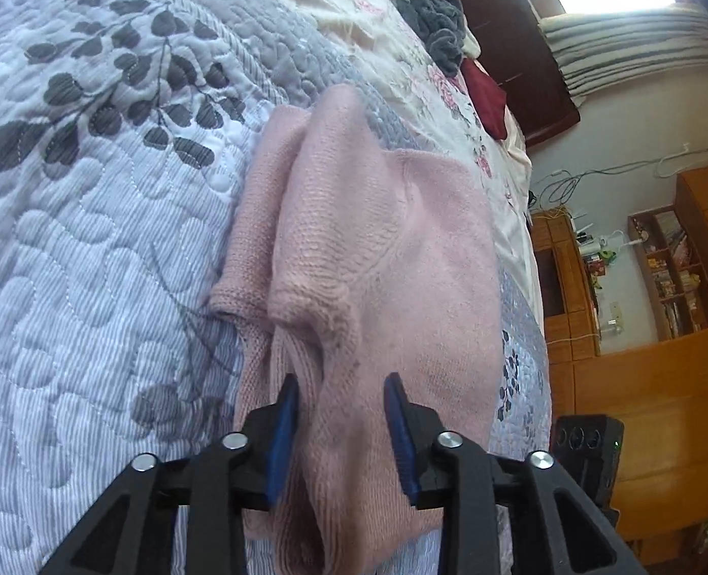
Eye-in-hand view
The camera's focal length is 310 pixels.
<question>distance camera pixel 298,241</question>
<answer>Close to 5.0 inches.</answer>
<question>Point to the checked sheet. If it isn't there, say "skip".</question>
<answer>skip</answer>
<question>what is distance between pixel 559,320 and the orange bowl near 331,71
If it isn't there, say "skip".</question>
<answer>skip</answer>
